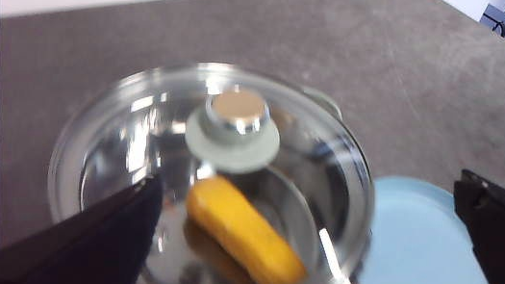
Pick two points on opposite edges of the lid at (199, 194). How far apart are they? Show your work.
True size ≈ 23.3 cm
Edges: (49, 194), (371, 194)
Apparent size = 371 - 49 = 322 px
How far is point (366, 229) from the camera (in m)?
0.332
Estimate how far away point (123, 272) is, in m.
0.094
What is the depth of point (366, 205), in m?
0.350
